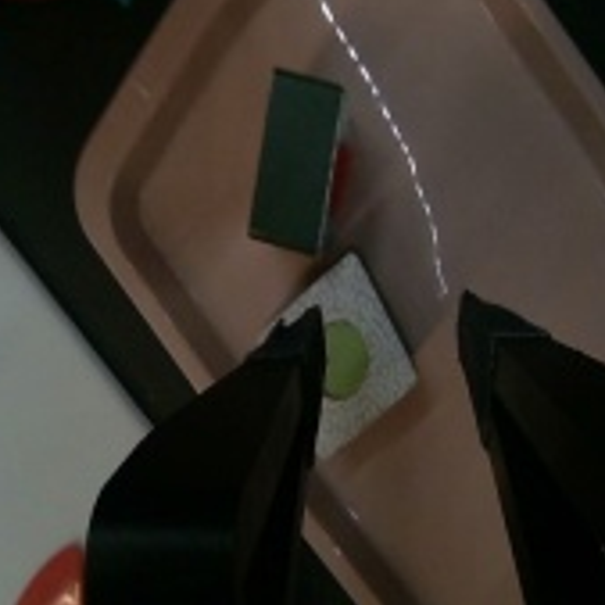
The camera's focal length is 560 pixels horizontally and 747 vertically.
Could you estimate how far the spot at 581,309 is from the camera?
0.179 meters
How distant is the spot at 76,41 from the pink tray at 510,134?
0.144 meters
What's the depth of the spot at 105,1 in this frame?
0.186 meters
